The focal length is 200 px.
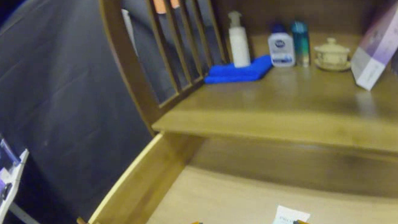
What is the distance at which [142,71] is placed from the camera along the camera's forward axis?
335 millimetres

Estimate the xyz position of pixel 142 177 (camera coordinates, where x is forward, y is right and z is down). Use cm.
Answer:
(30.3, -10.2, 11.8)

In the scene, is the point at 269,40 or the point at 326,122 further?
the point at 269,40

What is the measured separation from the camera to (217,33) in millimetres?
528

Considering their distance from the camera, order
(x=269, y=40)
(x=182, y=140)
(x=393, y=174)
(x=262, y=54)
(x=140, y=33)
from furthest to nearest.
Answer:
(x=140, y=33), (x=262, y=54), (x=269, y=40), (x=182, y=140), (x=393, y=174)

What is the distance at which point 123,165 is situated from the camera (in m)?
1.152

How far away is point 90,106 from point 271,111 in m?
0.959

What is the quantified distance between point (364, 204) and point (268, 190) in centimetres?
16.2

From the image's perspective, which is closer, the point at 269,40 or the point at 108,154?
the point at 269,40

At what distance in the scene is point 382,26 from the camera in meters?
0.188

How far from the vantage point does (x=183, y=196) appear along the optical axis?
32.0 centimetres

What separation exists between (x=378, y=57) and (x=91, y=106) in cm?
113.2

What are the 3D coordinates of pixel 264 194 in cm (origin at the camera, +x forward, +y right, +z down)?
(27.1, 10.1, 14.9)

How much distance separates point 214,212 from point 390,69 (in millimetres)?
559

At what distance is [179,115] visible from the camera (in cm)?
35.7

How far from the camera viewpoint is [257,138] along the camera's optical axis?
231mm

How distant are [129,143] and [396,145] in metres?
1.218

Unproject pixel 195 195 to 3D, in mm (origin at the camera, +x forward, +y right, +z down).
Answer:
(314, -13, 166)

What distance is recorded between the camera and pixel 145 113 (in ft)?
1.134

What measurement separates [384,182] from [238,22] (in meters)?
0.540

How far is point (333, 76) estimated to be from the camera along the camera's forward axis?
1.098 ft

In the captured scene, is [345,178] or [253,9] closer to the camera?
[345,178]

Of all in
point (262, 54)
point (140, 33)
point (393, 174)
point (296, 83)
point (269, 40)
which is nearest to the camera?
point (393, 174)
